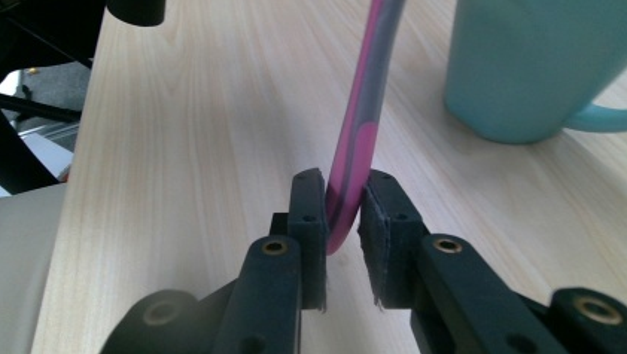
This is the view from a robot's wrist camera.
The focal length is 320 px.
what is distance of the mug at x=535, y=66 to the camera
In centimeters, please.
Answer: 14.1 cm
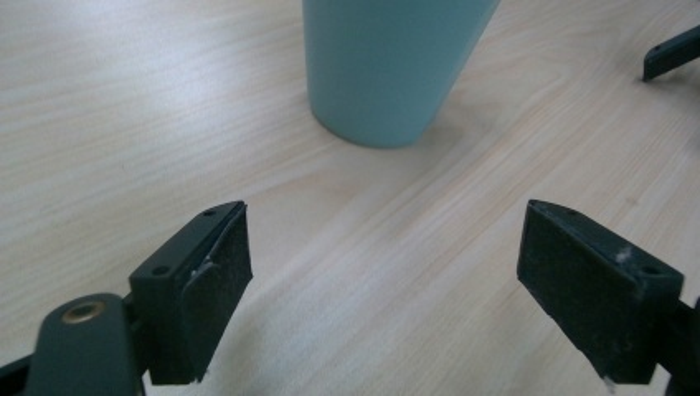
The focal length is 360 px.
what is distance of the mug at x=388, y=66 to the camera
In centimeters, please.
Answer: 13.8 cm
